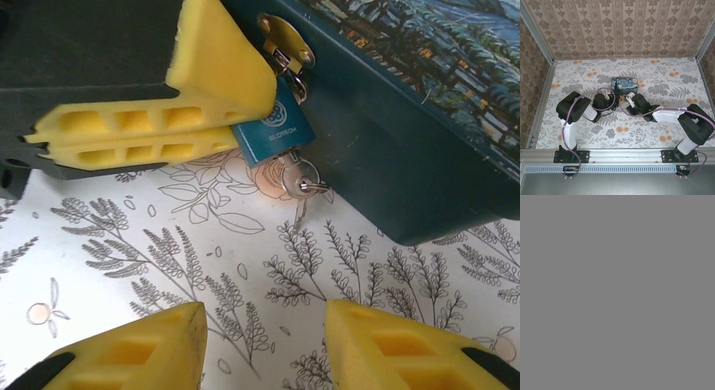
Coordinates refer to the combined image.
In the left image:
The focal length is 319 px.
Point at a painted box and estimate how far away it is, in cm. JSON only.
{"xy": [390, 138], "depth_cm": 9.5}
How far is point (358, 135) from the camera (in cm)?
10.6
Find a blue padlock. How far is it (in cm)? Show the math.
Location: (280, 136)
Endpoints: (236, 139), (300, 107)
Apparent size = √((300 - 236)² + (139 - 107)²) = 72 px
Physical size ≈ 2.4 cm
Distance from the camera = focal length · physical size / apparent size = 319 · 2.4 / 72 = 10.6 cm
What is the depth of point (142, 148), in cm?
10.1
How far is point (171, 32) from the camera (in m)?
0.074
